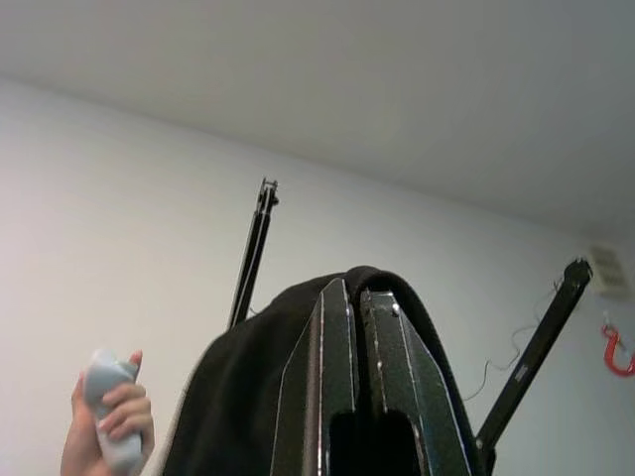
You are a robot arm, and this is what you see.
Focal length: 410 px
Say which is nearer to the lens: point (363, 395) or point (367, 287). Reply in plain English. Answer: point (363, 395)
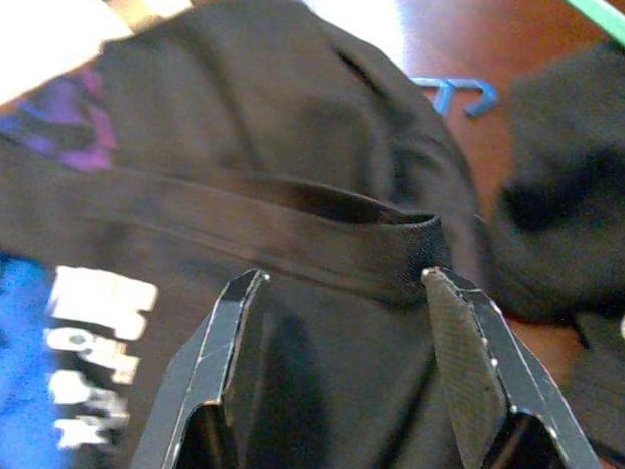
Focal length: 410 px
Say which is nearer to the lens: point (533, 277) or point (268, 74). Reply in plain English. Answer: point (268, 74)
